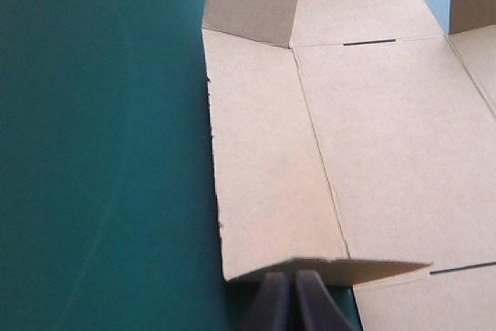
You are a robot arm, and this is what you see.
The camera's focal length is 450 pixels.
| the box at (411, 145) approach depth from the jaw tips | 295 mm. |
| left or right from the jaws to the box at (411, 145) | Right. |
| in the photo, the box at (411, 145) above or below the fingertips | Above. |
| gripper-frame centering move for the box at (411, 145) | Right 113 mm, then down 39 mm. |
